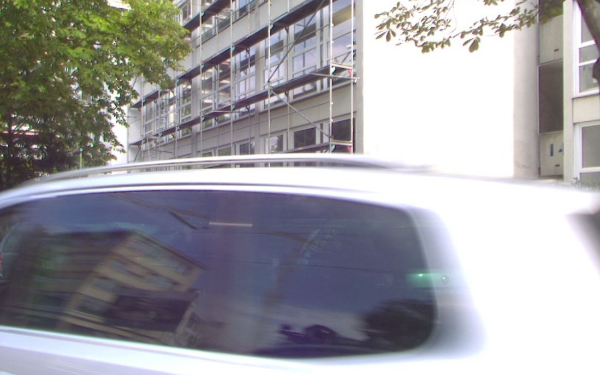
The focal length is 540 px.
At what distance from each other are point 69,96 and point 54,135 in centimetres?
140

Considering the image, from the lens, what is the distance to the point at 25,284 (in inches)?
129

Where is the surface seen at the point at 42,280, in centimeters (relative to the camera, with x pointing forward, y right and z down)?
(338, -170, 59)

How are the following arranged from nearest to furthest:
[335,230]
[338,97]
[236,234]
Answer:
1. [335,230]
2. [236,234]
3. [338,97]

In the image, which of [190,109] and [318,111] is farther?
[190,109]

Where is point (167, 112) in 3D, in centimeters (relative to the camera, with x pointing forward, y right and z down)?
(2572, -650, -350)

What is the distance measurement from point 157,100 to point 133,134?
10.2 feet

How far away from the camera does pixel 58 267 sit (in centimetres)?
350

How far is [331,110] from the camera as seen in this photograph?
15.9m

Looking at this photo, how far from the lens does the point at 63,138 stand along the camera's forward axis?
62.5ft

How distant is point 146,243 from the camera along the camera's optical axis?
69.7 inches

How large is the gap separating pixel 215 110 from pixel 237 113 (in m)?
2.09

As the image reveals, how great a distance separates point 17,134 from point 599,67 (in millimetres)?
19077

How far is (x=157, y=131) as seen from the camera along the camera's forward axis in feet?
90.9

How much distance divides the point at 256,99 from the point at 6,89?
7841 mm

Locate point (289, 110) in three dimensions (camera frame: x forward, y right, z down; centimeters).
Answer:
(1739, -40, -237)

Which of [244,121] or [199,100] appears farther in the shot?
[199,100]

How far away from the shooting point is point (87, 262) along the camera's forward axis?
3.64m

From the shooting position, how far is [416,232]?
1.38m

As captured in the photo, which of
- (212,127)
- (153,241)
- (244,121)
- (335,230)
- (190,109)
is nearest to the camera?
(335,230)

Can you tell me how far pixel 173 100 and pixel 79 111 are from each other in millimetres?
12066

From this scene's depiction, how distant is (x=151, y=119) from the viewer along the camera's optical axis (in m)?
30.1

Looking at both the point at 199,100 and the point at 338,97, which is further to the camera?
the point at 199,100
